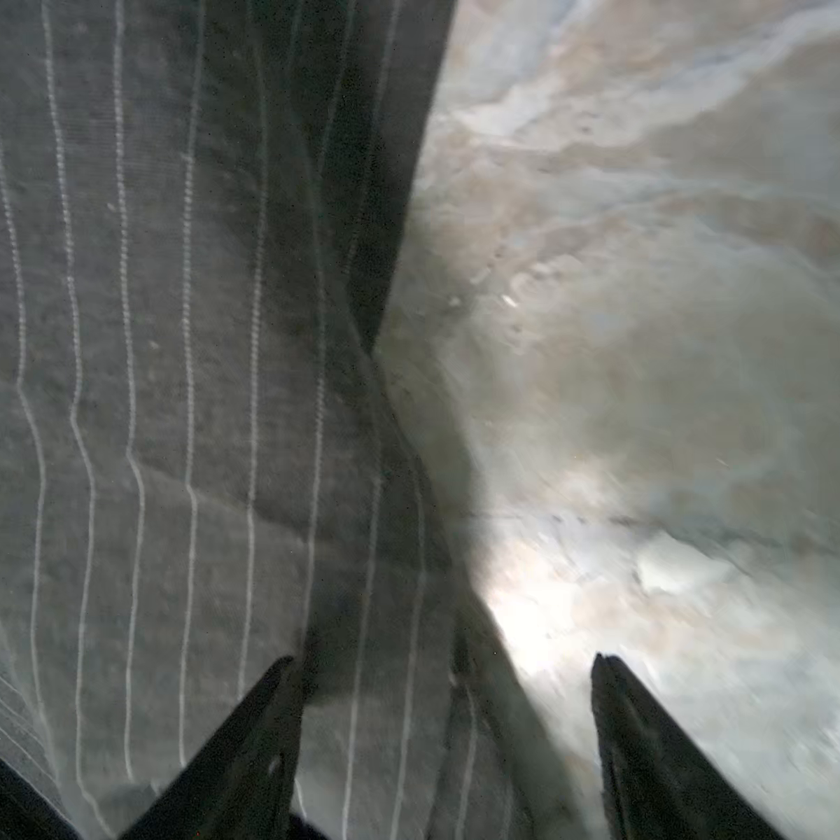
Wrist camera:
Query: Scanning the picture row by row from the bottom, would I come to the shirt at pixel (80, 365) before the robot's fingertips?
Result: No.
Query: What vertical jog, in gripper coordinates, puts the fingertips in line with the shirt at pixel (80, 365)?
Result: 5.4 cm up.
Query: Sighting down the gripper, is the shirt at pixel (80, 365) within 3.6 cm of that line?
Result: No.
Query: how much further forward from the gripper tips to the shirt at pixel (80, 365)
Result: 2.4 cm.
